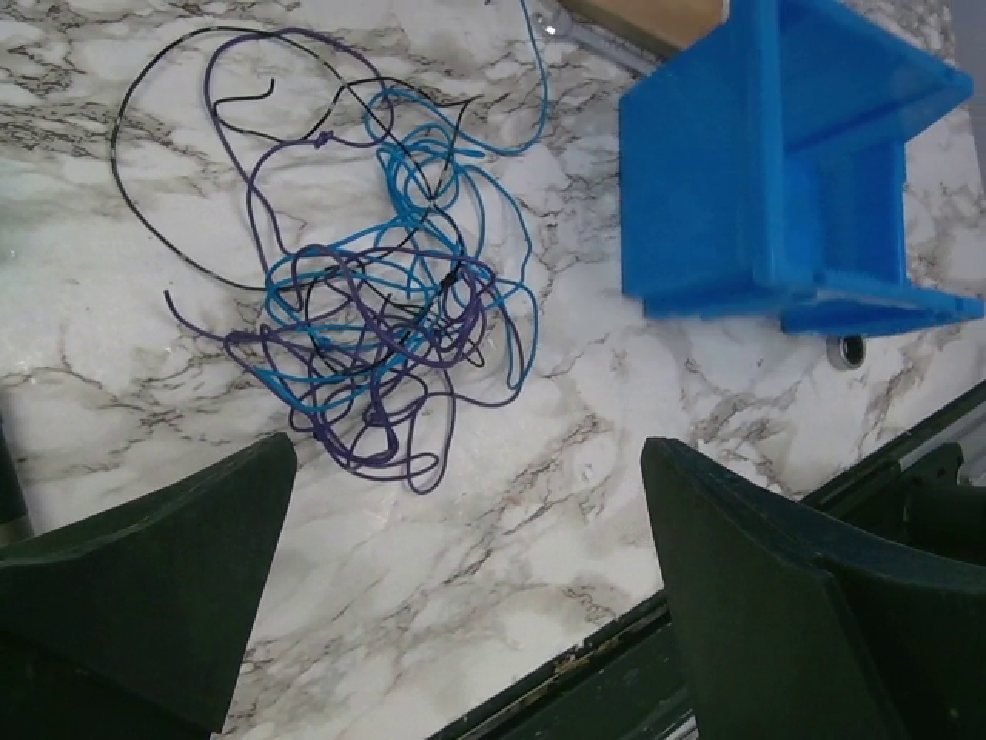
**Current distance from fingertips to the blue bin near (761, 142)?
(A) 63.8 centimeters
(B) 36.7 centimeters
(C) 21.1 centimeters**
C

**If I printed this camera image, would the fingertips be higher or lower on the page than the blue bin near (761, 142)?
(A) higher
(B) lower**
B

